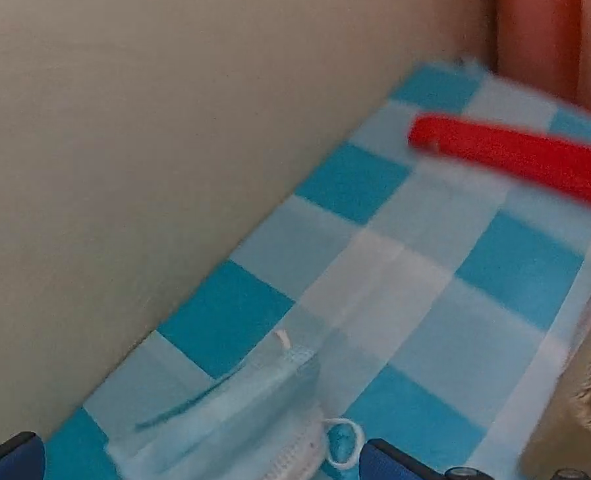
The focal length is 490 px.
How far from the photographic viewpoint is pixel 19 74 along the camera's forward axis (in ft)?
0.46

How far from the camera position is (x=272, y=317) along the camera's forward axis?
24.1 centimetres

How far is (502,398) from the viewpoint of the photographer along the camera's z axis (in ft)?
0.64

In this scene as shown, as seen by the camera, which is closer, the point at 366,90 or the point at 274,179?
the point at 274,179

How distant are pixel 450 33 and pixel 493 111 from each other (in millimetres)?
118

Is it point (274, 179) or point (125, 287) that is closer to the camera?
point (125, 287)

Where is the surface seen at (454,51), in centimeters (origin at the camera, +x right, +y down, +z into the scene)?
(14.7, -17.2, 40.3)

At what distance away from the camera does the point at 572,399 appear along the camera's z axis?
124mm

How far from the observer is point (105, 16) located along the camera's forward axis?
0.16 meters

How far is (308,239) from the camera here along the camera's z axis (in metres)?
0.27

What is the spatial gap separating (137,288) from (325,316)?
0.303 ft

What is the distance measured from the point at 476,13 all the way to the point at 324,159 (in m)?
0.26

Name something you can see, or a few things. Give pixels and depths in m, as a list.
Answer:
- red strip [524, 157]: 0.266 m
- light blue face mask [234, 455]: 0.152 m

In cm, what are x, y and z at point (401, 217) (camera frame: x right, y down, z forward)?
(5.9, -1.3, 26.7)

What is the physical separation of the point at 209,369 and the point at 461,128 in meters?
0.21

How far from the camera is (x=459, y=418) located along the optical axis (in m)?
0.19

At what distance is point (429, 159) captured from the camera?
29.3 centimetres

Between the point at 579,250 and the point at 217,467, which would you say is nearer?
the point at 217,467
